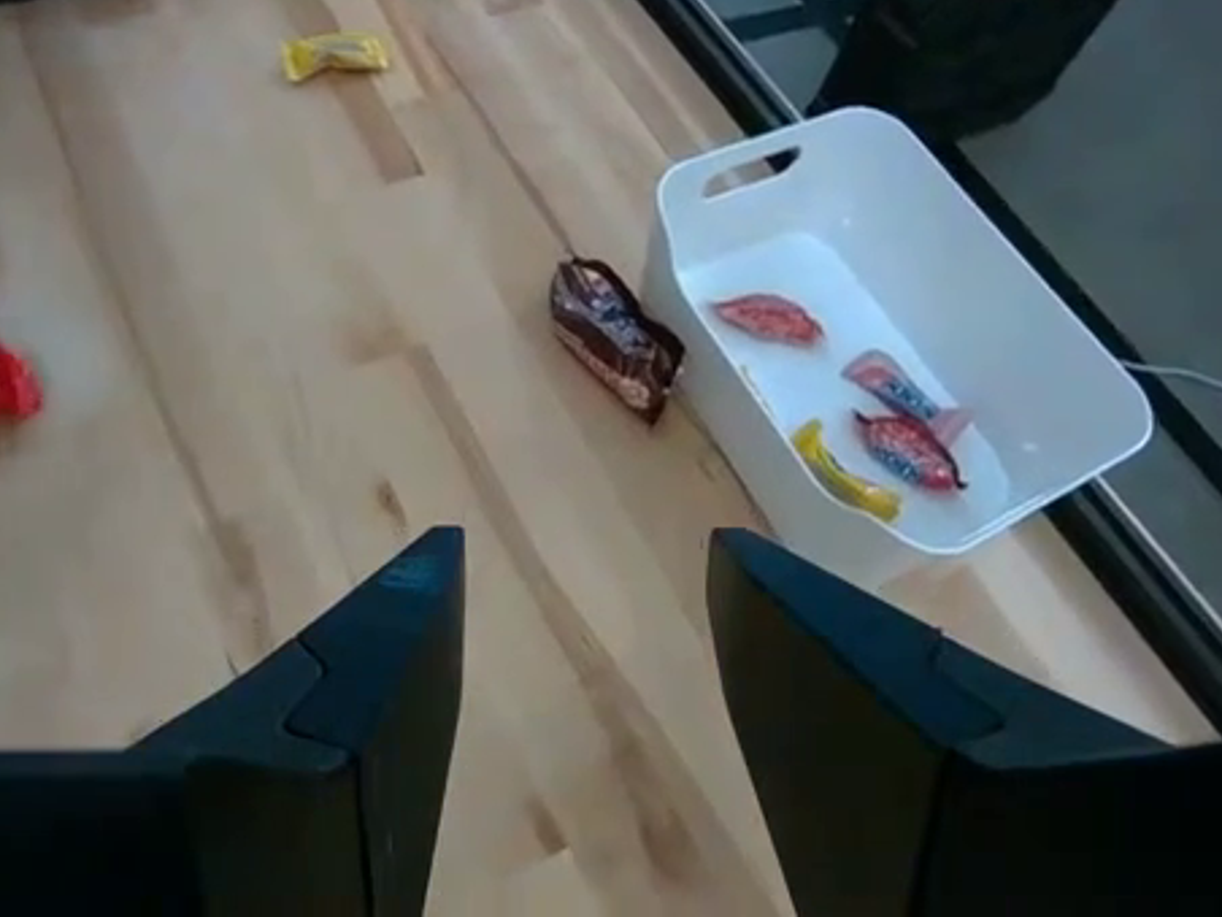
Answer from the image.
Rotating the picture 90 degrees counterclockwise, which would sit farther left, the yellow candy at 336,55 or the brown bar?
the yellow candy

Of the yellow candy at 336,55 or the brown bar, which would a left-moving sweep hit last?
the yellow candy

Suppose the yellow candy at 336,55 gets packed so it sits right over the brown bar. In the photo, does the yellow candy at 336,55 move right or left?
right

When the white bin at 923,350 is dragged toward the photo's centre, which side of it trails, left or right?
right

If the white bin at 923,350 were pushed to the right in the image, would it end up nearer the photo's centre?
no

